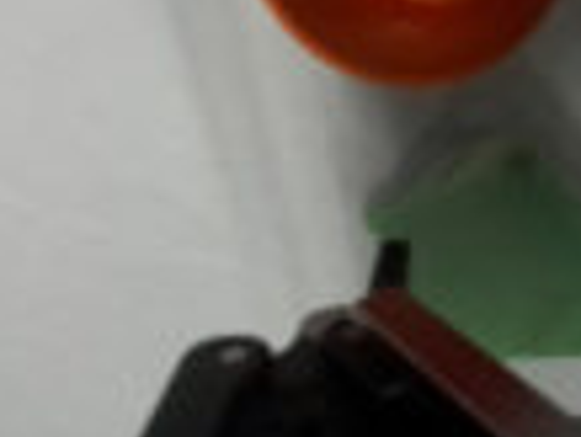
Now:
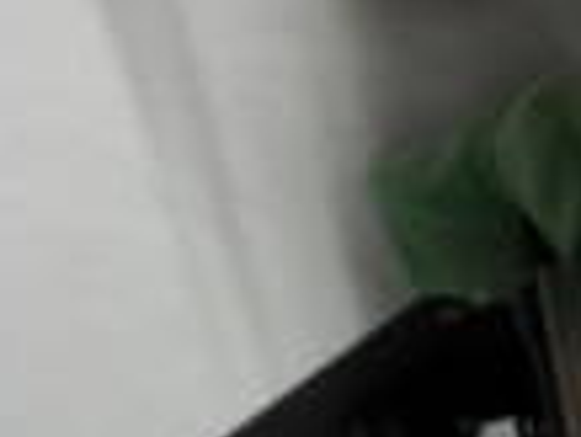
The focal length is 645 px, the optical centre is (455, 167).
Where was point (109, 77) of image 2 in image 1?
[176, 144]
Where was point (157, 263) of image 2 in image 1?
[209, 283]
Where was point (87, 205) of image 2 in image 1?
[157, 239]
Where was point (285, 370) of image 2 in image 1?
hidden
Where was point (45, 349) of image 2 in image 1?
[119, 348]
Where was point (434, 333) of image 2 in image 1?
on the gripper
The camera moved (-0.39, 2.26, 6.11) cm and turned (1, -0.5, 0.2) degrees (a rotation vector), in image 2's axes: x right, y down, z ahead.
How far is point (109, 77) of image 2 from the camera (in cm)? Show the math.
Match in image 1: (176, 144)
Lens distortion: small
Corrected for the turn = (176, 144) rotated by (-1, 0.5, -0.2) degrees = (183, 156)
Shift in y = 156 - 77 = 79 px
Pixels from centre = 156 - 167 = -11 px
Depth = (focal length · move down - pixels from centre · move ahead) / shift = (645 · 2.26 - (-11) · 6.11) / 79 = (1457.7 - (-67.21)) / 79 = 1524.91 / 79 = 19.3 cm
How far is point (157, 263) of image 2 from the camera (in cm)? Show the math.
Match in image 1: (209, 283)
Lens distortion: small
Corrected for the turn = (209, 283) rotated by (-1, 0.5, -0.2) degrees = (215, 295)
Shift in x = 215 - 157 = 58 px
Pixels from centre = 215 - 455 = -240 px
Depth = (focal length · move right - pixels from centre · move ahead) / shift = (645 · (-0.39) - (-240) · 6.11) / 58 = (-251.55 - (-1466.4)) / 58 = 1214.85 / 58 = 20.9 cm
